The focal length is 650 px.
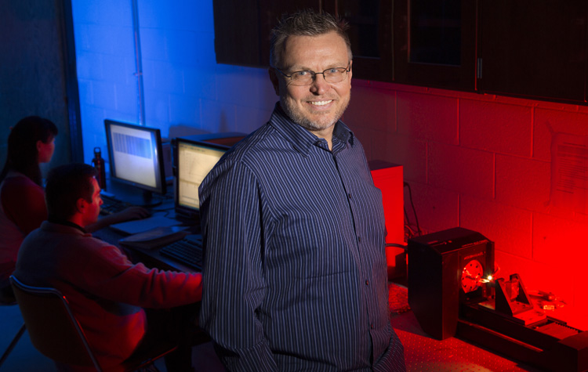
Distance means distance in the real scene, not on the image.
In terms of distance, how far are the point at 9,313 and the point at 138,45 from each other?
6.21 feet

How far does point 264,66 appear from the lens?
285 centimetres

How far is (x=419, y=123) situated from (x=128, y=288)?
128 centimetres

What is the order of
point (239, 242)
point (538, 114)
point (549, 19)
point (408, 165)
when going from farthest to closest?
1. point (408, 165)
2. point (538, 114)
3. point (549, 19)
4. point (239, 242)

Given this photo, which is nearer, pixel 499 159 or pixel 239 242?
pixel 239 242

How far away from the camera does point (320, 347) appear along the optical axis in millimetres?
1395

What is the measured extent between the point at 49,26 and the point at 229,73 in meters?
2.19

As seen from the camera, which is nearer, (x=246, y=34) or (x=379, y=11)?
(x=379, y=11)

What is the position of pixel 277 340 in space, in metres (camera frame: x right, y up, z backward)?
(-0.03, -0.33, -1.38)

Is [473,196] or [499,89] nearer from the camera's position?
[499,89]

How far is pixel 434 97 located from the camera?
250cm

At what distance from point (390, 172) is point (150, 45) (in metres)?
2.38

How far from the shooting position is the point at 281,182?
1377 mm

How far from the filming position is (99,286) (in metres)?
2.19

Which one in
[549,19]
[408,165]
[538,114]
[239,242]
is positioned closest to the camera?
[239,242]

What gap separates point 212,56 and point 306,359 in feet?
8.70

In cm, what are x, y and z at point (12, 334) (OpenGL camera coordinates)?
(-154, -82, -357)

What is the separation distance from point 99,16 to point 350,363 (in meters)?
4.03

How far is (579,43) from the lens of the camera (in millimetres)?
1616

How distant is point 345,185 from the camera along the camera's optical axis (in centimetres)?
148

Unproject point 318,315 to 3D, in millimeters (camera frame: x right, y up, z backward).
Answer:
(52, -274, -1382)

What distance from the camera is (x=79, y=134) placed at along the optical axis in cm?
530

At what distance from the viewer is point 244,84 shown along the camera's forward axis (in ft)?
11.8
